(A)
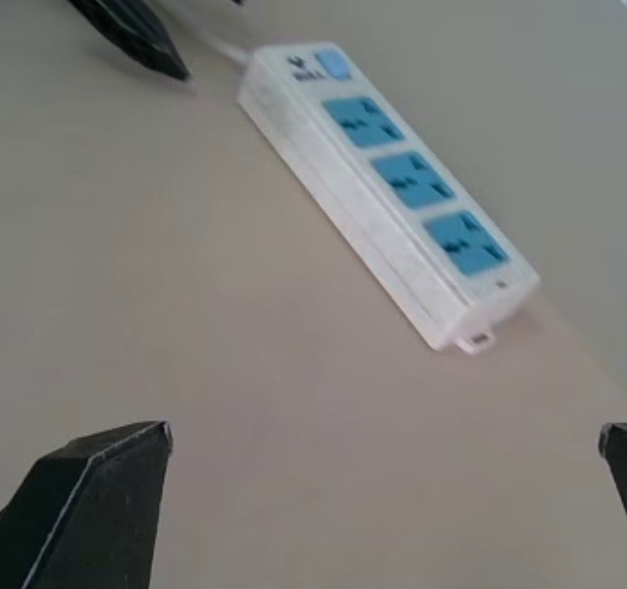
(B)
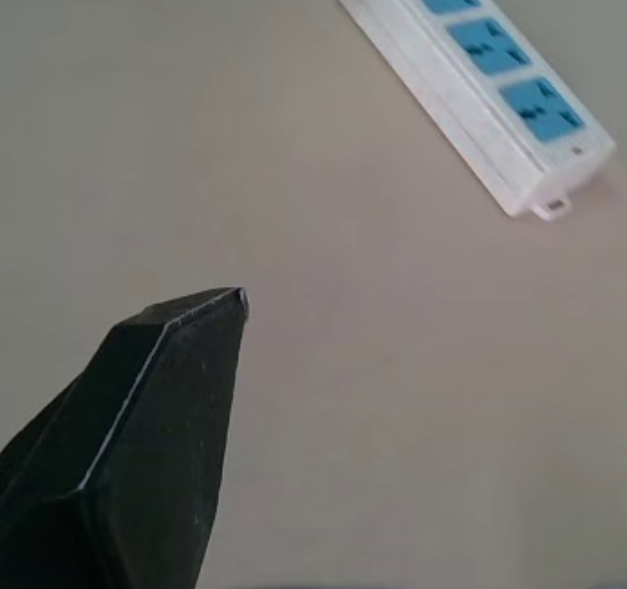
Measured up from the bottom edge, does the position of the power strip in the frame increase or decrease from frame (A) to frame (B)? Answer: Increase
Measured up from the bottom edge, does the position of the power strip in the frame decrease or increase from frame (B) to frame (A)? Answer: Decrease
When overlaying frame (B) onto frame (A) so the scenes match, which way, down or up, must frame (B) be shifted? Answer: Down
